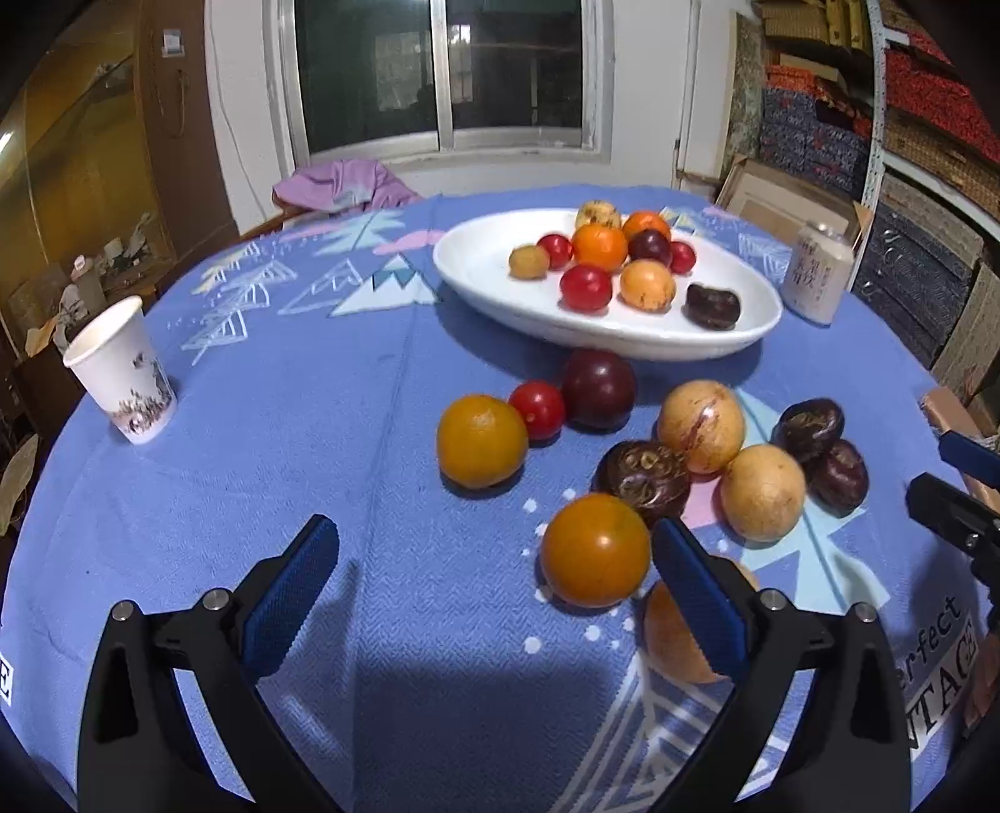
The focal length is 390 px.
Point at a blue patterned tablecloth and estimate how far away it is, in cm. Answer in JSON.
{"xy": [250, 476], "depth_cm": 16.7}
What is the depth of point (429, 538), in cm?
14.6
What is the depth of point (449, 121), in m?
1.07
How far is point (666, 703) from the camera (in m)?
0.09
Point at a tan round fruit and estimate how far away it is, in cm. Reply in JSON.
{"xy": [671, 630], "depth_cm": 9.5}
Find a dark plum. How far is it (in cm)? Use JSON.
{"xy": [599, 389], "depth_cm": 17.0}
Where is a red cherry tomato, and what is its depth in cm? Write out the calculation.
Position in the image: (537, 409)
Edges: (526, 381), (556, 436)
Size in pixels = √((556 - 526)² + (436 - 381)²) = 63 px
Actual size ≈ 2.8 cm
Distance = focal length × actual size / size in pixels = 390 × 2.8 / 63 = 17.3 cm
